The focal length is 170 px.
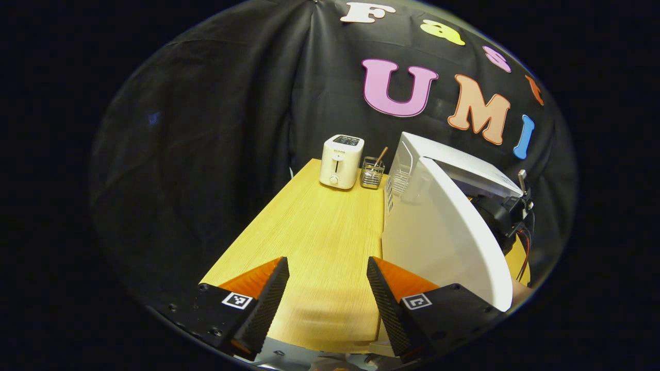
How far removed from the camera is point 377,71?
0.50m

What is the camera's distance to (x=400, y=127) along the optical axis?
1.985 ft

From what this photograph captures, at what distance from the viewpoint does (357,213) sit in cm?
45.9

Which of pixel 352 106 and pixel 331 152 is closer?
pixel 331 152

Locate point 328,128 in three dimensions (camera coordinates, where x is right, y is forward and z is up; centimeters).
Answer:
(-0.6, 69.6, 31.3)

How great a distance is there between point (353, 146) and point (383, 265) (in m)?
0.43

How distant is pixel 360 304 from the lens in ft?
0.74

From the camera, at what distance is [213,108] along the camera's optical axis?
1.011 feet

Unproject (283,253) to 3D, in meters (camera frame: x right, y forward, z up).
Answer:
(-0.096, 0.308, -0.151)

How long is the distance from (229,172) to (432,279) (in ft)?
1.83

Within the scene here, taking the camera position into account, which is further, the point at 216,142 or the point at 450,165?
the point at 216,142

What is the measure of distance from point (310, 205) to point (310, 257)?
186 mm

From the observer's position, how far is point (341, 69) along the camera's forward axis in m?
0.54

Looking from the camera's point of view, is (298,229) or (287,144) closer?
(298,229)

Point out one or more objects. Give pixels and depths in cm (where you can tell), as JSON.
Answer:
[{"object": "small wire holder", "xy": [372, 173]}, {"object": "wooden table", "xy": [319, 227], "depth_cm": 39.3}, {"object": "toaster", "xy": [341, 161], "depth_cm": 49.5}]

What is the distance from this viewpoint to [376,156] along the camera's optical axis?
2.303ft

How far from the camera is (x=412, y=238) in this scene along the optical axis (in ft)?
0.72

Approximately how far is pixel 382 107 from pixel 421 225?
0.60 meters
